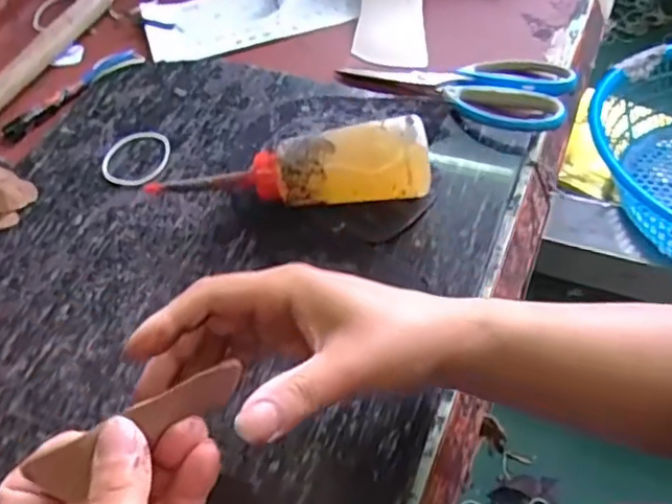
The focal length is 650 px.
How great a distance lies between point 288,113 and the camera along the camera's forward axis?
0.508 meters

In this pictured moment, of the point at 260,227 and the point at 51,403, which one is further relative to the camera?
the point at 260,227

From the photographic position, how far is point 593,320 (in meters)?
0.335

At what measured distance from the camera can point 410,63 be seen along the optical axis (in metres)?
0.568

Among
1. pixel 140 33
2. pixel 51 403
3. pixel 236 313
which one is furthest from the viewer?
pixel 140 33

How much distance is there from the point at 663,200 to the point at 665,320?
0.842 metres

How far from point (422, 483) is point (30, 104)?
450 mm

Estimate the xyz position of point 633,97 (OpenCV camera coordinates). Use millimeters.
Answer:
(574, -297, 1242)

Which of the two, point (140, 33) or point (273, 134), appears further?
point (140, 33)

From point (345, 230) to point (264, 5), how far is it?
1.003 ft

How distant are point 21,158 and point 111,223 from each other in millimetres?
118

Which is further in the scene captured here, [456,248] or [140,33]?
[140,33]

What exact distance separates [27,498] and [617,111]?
118.5 cm

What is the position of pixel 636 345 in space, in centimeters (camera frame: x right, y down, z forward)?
(15.1, 4.7, 32.4)

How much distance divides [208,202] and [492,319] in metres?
0.235

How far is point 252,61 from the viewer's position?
0.564 m

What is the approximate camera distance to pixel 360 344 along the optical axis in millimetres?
275

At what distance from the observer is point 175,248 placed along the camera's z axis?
0.441 m

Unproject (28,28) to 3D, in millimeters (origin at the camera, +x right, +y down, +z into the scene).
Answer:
(-304, -221, 649)

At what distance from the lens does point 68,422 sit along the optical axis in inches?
14.63

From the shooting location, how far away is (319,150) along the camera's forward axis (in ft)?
1.364

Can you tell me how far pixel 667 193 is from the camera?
1.095m

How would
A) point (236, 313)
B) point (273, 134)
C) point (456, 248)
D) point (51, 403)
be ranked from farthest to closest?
point (273, 134) → point (456, 248) → point (51, 403) → point (236, 313)
